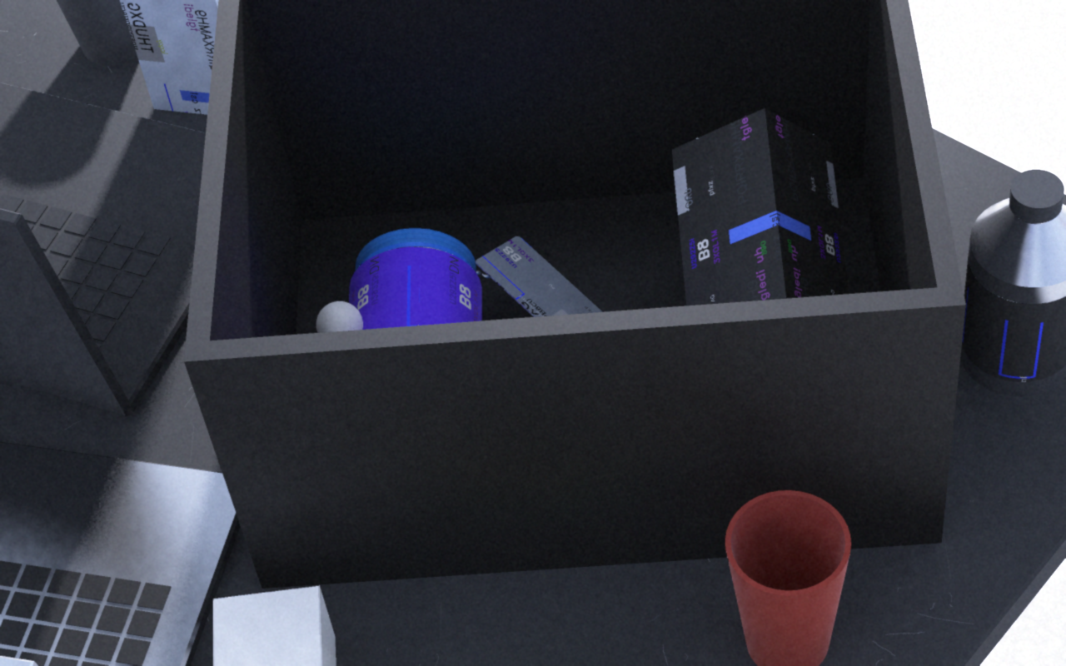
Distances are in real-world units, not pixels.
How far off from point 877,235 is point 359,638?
41.6 cm

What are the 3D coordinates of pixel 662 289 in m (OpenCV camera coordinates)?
(0.083, -0.028, 1.428)

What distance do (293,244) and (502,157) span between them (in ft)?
0.48

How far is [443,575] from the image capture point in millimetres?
1309

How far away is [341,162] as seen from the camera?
4.755 feet

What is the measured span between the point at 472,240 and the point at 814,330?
1.260ft

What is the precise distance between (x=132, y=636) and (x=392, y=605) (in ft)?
0.50

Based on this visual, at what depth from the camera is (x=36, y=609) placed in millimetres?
1306

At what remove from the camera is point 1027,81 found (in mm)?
2402

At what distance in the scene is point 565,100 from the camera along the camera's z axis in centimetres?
140.9

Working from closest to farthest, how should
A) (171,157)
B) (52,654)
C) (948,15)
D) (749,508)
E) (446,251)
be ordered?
(749,508)
(52,654)
(446,251)
(171,157)
(948,15)

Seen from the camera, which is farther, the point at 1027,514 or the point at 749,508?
the point at 1027,514

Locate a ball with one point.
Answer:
(339,318)

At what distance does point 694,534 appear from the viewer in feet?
4.20

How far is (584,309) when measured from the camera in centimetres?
140.7

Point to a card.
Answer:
[533,280]

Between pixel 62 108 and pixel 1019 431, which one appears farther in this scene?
pixel 62 108

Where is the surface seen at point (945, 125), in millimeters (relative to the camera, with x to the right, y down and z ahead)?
(440, -222, 2372)

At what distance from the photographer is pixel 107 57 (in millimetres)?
1599
